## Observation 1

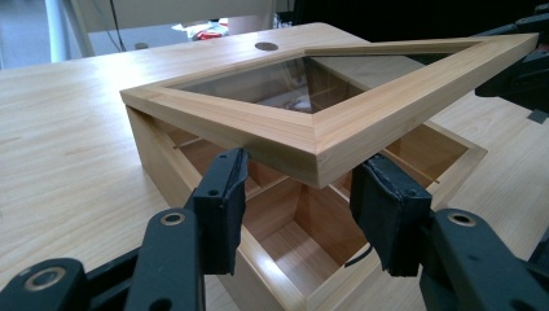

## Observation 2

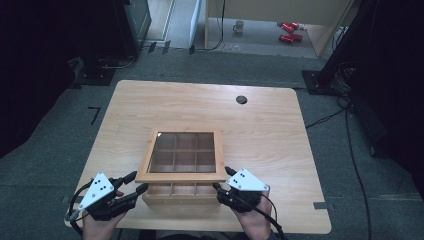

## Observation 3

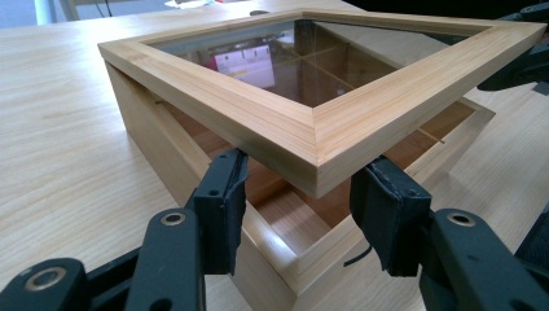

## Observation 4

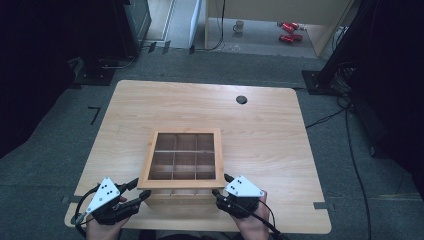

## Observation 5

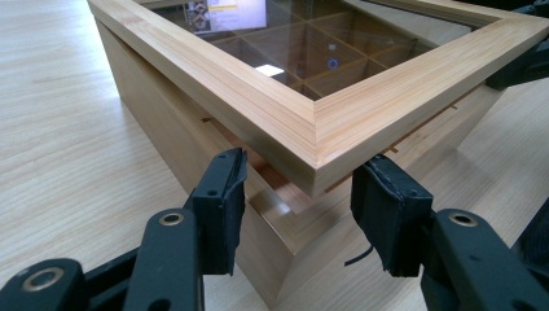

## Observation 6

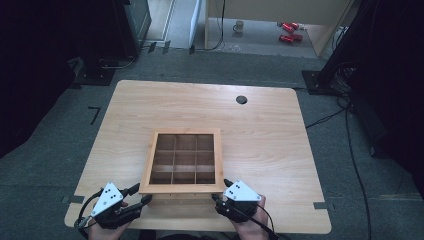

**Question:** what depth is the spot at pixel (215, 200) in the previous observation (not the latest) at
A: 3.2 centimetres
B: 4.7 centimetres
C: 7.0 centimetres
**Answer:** C

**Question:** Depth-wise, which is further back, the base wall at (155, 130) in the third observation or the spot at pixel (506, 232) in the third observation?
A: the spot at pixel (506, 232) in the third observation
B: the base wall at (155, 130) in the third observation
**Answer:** A

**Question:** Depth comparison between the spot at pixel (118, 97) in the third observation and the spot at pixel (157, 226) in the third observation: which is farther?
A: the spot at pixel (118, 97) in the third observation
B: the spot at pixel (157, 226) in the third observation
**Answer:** A

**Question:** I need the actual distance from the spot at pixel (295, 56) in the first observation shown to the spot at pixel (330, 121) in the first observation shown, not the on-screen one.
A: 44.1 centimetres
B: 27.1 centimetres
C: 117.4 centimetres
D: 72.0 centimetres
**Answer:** B

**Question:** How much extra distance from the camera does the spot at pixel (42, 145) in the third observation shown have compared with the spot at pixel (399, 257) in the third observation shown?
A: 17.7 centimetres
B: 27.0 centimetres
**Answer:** A

